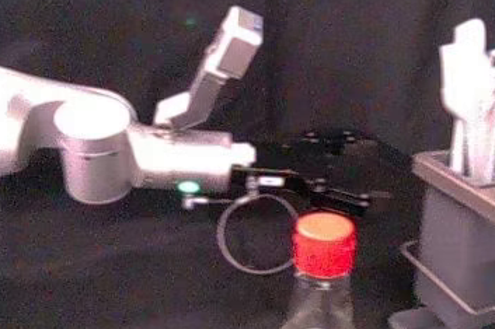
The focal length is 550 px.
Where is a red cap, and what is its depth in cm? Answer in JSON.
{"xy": [324, 235], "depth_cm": 27.2}
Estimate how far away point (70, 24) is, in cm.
80.3
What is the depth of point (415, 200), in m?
0.724
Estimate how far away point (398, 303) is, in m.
0.510
